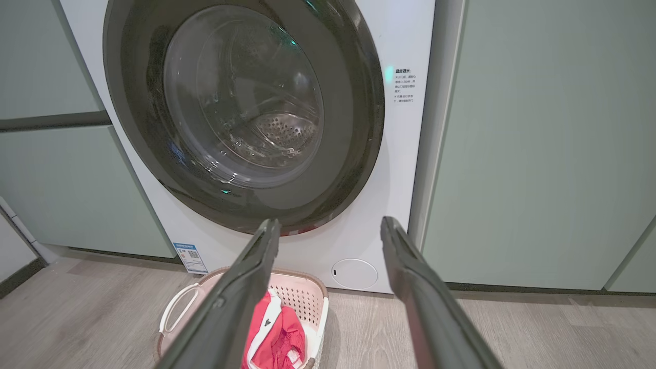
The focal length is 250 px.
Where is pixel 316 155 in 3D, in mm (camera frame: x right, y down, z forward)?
(-18, -56, 445)

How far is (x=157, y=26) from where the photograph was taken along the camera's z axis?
384 millimetres

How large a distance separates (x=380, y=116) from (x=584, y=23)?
294mm

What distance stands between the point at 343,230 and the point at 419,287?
1.587 ft

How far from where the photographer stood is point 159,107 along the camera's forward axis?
46.4 centimetres

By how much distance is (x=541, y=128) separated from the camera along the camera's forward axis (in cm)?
38.3

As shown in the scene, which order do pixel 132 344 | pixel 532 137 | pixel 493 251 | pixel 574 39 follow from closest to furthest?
pixel 574 39
pixel 532 137
pixel 493 251
pixel 132 344

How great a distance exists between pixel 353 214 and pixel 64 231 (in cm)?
90.7

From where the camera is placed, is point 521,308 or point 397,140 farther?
point 521,308

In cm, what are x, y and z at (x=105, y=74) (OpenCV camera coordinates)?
(-38.3, -19.6, 41.5)

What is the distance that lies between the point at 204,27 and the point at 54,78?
35.8 cm

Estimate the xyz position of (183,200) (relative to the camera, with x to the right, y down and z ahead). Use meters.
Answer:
(-0.310, 0.030, 0.538)

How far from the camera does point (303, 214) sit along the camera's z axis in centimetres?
49.2

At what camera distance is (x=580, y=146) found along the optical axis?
1.273 ft

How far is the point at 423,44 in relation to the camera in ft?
1.136

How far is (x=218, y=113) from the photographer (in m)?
0.483

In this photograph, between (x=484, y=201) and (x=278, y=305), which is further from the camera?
(x=278, y=305)

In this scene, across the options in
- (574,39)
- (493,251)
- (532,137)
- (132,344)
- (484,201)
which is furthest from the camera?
(132,344)

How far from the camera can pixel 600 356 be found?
1.616 ft

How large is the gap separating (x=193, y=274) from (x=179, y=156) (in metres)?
0.446

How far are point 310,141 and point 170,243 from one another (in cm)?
51.7

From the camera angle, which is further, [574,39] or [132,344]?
[132,344]

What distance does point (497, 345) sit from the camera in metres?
0.538
